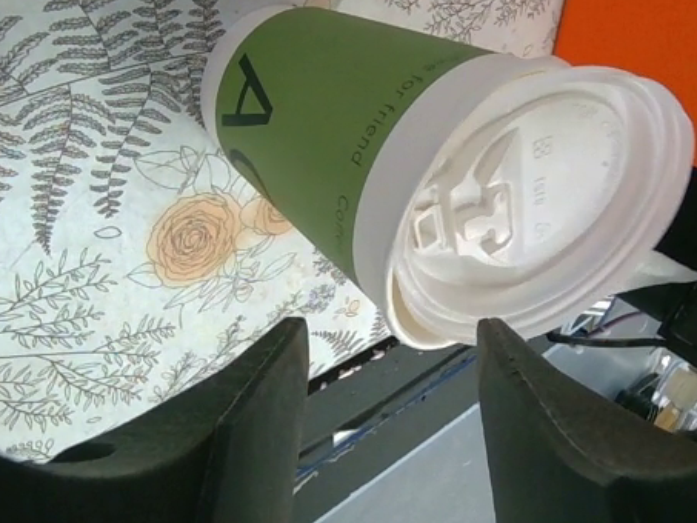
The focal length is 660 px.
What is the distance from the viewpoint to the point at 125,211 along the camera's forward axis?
0.774 ft

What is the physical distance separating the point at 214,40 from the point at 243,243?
3.41 inches

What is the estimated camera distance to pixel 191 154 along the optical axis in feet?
0.793

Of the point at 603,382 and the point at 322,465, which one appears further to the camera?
the point at 603,382

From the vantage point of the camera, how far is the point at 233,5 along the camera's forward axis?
0.223 m

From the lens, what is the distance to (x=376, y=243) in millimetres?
161

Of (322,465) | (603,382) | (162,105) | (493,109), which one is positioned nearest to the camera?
(493,109)

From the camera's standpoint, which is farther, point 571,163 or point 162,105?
point 162,105

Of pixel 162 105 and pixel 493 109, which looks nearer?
pixel 493 109

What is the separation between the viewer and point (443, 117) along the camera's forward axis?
0.154m

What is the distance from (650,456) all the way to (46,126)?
192mm

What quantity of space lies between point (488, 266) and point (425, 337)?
1.08 inches

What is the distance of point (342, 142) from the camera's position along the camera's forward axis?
0.170 m

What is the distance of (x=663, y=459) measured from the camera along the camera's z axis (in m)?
0.067

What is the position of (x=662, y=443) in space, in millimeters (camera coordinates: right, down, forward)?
(36, 21, 74)

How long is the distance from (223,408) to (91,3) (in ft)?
0.489

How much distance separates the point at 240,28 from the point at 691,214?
0.362 metres

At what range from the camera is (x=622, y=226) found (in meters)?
0.199

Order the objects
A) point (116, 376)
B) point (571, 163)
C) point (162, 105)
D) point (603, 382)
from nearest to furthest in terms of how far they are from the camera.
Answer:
point (571, 163) → point (162, 105) → point (116, 376) → point (603, 382)

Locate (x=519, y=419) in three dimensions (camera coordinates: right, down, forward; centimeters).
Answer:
(2.4, 2.2, 9.1)

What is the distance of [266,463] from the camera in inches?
3.96

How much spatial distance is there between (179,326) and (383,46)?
15.2cm

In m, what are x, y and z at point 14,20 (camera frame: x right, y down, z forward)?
(-0.090, -0.065, 0.183)
